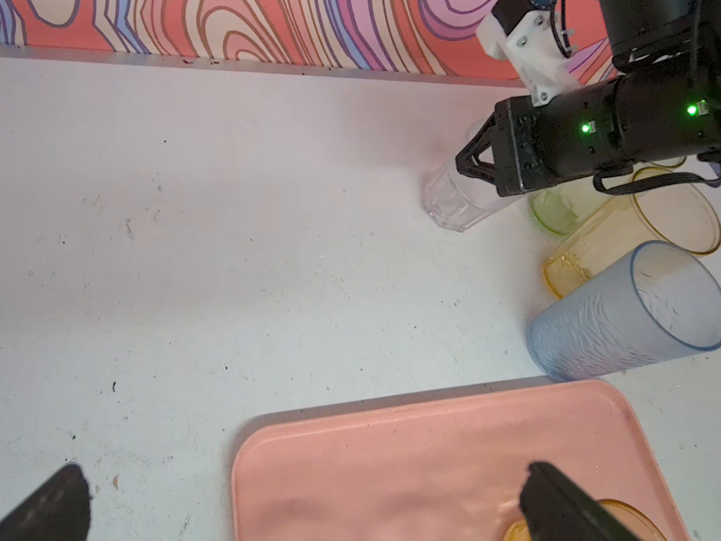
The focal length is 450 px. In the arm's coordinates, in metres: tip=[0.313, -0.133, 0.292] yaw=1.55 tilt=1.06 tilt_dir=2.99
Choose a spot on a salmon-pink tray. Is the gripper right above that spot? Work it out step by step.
Salmon-pink tray: at (379, 488)
Where the gripper would land: (216, 529)
Offset right in the picture ≈ 0.124 m
Offset up in the picture ≈ 0.028 m
Picture right, in the arm's axes = (cos(yaw), sin(yaw)) = (cos(1.55), sin(1.55)) = (0.021, 1.000)
Picture up, in the arm's axes = (-sin(yaw), cos(yaw)) = (-1.000, 0.021)
Move = offset right × picture right + offset up × picture up = 0.124 × (0.021, 1.000) + 0.028 × (-1.000, 0.021) = (-0.025, 0.125) m
Target = tip + move = (0.313, -0.133) + (-0.025, 0.125) = (0.288, -0.008) m
Length of the move = √((-0.025)² + 0.125²) = 0.127 m
Lined up (within 0.02 m)? 0.127 ≥ 0.02, so no
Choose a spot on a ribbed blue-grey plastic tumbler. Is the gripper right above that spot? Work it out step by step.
Ribbed blue-grey plastic tumbler: at (628, 307)
Where the gripper would land: (216, 529)
Offset right in the picture ≈ 0.280 m
Offset up in the picture ≈ 0.130 m
Picture right, in the arm's axes = (cos(yaw), sin(yaw)) = (cos(1.55), sin(1.55)) = (0.021, 1.000)
Picture up, in the arm's axes = (-sin(yaw), cos(yaw)) = (-1.000, 0.021)
Move = offset right × picture right + offset up × picture up = 0.280 × (0.021, 1.000) + 0.130 × (-1.000, 0.021) = (-0.124, 0.283) m
Target = tip + move = (0.313, -0.133) + (-0.124, 0.283) = (0.189, 0.150) m
Length of the move = √((-0.124)² + 0.283²) = 0.309 m
Lined up (within 0.02 m)? 0.309 ≥ 0.02, so no
